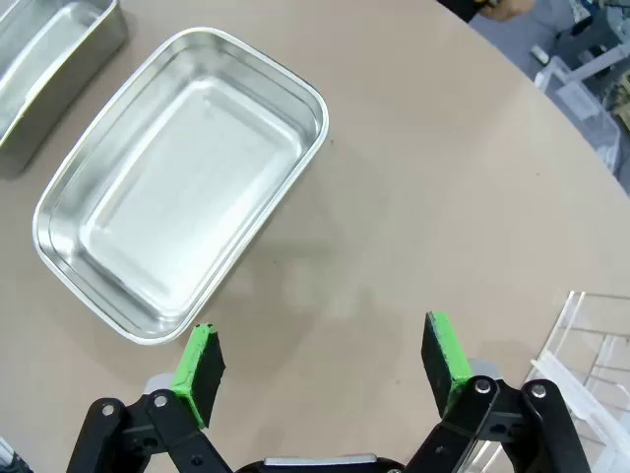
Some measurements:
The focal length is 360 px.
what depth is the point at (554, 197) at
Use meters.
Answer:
approx. 0.289 meters
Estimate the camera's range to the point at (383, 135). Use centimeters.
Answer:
approx. 26.8 centimeters
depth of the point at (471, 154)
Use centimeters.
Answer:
approx. 27.8 centimeters
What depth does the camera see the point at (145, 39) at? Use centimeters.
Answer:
approx. 24.8 centimeters
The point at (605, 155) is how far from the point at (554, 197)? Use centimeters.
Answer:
approx. 157.7 centimeters
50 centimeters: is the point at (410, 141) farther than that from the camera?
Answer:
no
